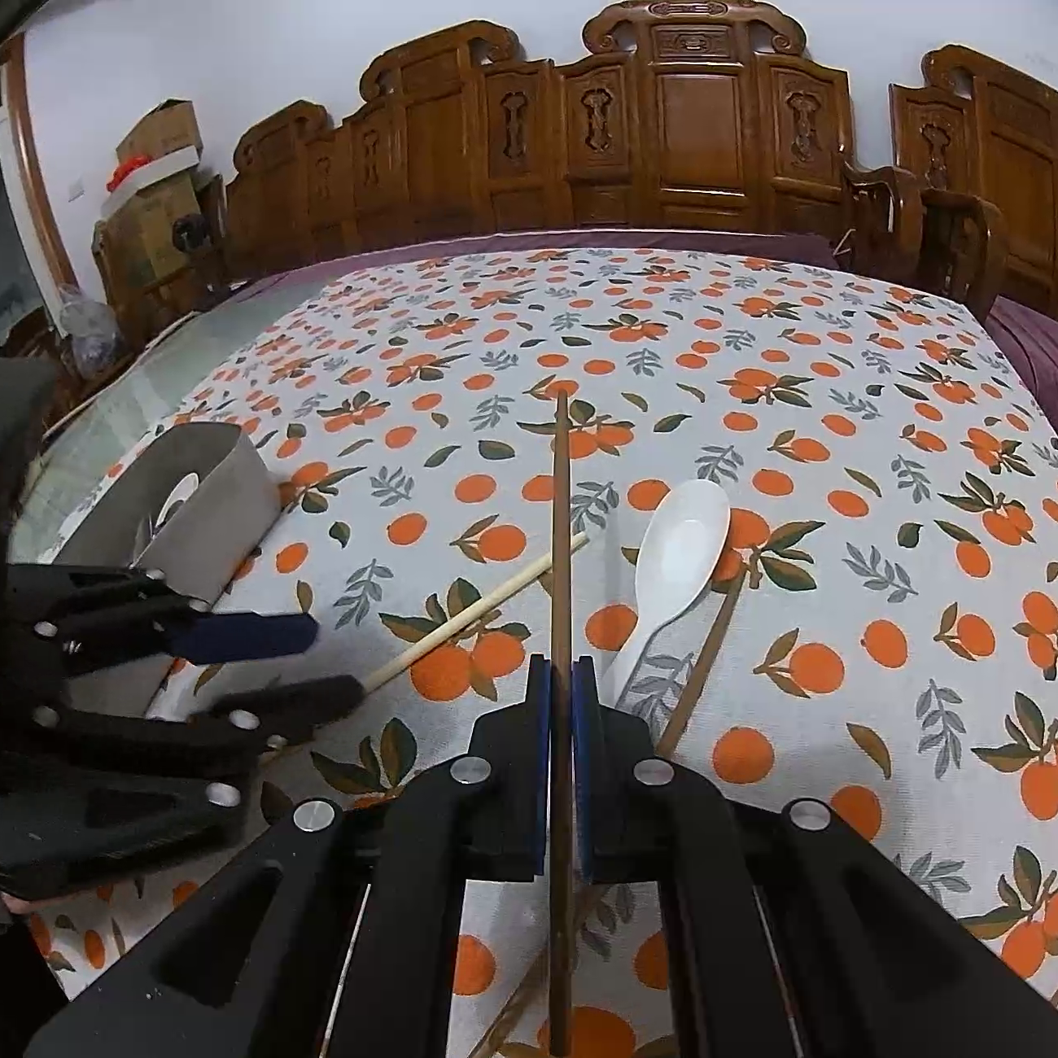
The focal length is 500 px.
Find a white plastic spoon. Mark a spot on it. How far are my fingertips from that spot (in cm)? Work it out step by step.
Where the fingertips would meet: pixel (564, 688), depth ~ 12.9 cm
White plastic spoon: pixel (677, 542), depth ~ 19.4 cm
Ahead = object depth - fingertip depth = 19.4 - 12.9 = 6.5 cm
Right of the fingertips ~ 4.5 cm
Down from the fingertips ~ -3.9 cm
Total distance = sqrt(ahead**2 + right**2 + down**2) = sqrt(6.5**2 + 4.5**2 + (-3.9)**2) = 8.8 cm
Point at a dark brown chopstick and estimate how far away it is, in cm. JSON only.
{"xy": [561, 522], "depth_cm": 15.5}
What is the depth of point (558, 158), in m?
0.951
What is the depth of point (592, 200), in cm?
99.0
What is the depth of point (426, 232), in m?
1.175
